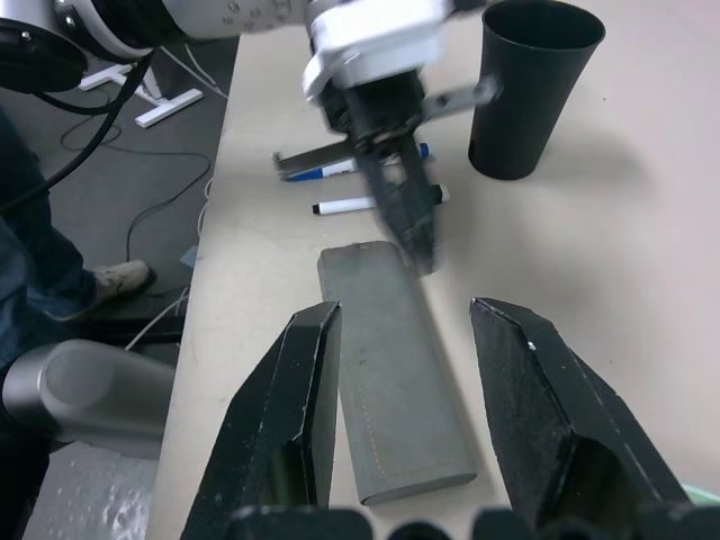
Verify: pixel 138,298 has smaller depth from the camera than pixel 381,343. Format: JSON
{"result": false}
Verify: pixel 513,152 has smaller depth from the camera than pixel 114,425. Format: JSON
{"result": true}
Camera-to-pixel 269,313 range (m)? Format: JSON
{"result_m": 0.288}
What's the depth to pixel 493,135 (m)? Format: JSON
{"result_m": 0.327}
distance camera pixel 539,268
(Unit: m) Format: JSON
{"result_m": 0.301}
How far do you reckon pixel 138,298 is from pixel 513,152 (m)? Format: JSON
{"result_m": 1.014}
